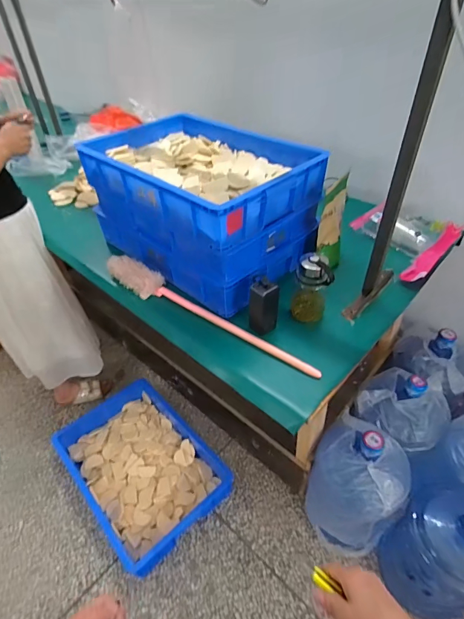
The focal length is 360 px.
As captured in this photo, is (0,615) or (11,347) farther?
(11,347)

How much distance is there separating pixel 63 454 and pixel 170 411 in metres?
0.40

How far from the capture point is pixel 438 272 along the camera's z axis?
1.31 meters

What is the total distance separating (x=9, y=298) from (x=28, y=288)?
68 millimetres

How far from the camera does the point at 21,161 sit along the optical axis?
1555mm

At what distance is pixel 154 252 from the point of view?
1.01 m

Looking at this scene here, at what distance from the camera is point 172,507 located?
1.20 m

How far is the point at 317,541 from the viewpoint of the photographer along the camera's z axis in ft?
3.72

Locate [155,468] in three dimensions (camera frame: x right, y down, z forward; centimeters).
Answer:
(-26.8, 55.6, 127.8)

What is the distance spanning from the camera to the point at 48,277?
117.8cm

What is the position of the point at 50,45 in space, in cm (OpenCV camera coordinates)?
(-89.3, -130.0, 179.2)

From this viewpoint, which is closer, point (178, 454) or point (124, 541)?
point (124, 541)

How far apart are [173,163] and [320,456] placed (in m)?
0.93

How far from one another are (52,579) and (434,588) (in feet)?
3.49

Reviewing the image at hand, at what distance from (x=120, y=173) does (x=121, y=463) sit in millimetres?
974

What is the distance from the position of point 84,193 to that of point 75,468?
3.289ft

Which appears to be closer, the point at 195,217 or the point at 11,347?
the point at 195,217

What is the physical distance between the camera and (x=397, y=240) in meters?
1.05

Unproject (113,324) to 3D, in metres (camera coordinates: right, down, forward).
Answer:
(-0.517, 0.065, 1.595)

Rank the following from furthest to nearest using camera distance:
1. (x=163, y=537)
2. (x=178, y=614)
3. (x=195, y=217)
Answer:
(x=163, y=537), (x=178, y=614), (x=195, y=217)

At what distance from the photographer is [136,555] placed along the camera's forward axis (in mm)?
1118

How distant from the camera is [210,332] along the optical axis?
908 millimetres

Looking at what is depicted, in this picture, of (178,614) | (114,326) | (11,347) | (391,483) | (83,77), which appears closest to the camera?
(391,483)
